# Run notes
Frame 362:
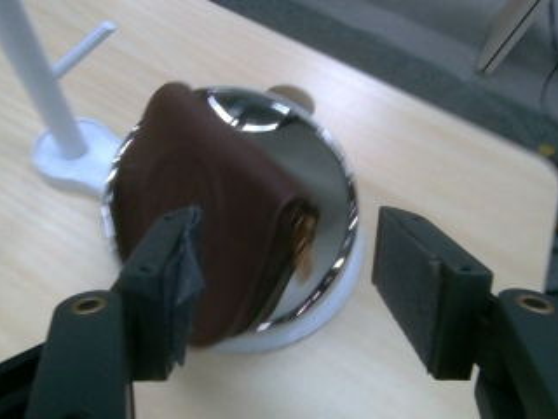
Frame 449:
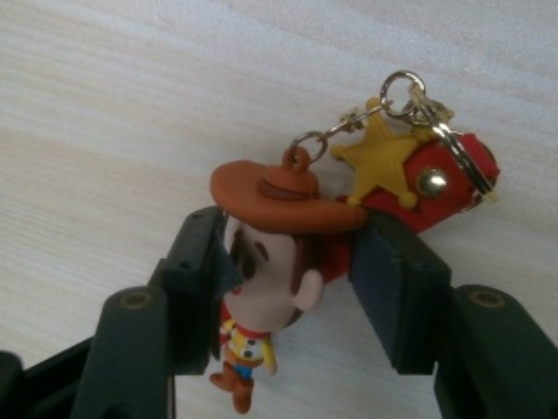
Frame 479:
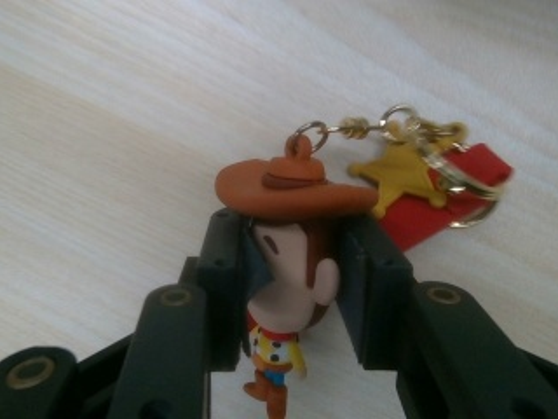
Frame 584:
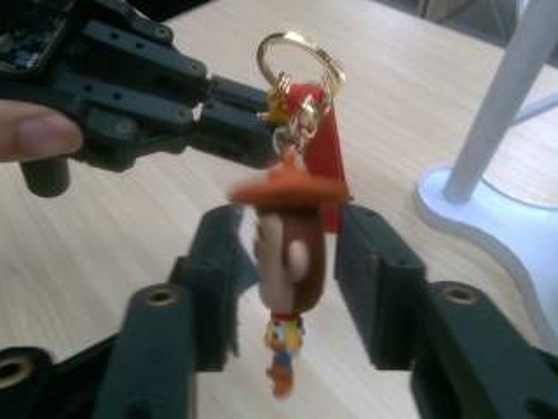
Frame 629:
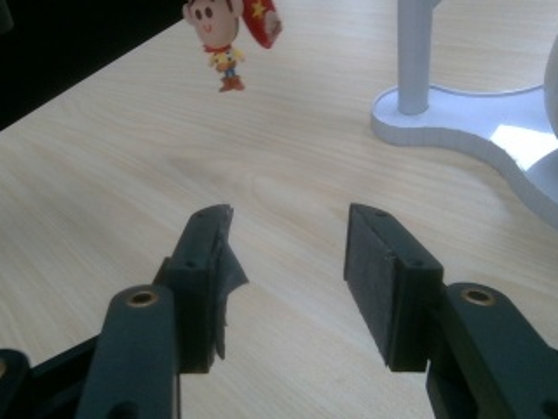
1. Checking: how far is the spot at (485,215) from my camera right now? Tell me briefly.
About 216 millimeters.
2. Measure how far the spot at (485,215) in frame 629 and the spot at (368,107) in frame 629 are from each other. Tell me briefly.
It's about 135 millimeters.
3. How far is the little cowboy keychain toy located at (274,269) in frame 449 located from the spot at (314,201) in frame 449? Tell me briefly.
Somewhere around 18 millimeters.
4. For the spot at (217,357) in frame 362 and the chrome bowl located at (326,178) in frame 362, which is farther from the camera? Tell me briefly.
the spot at (217,357) in frame 362
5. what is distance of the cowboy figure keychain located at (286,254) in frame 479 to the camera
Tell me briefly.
It's 88 millimeters away.
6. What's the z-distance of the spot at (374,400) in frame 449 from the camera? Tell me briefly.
I'd say 125 millimeters.
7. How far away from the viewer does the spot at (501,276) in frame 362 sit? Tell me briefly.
Somewhere near 303 millimeters.
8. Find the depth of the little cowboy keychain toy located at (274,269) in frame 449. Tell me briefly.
About 85 millimeters.
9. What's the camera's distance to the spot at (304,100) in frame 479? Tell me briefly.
Roughly 125 millimeters from the viewpoint.
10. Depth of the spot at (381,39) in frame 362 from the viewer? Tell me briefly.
Looks like 1502 millimeters.
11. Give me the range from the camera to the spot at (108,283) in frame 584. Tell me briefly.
About 274 millimeters.
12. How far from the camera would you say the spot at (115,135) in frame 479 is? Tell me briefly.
129 millimeters, roughly.
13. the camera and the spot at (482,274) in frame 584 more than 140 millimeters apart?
yep
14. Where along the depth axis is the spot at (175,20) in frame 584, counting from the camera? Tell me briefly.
Its depth is about 511 millimeters.
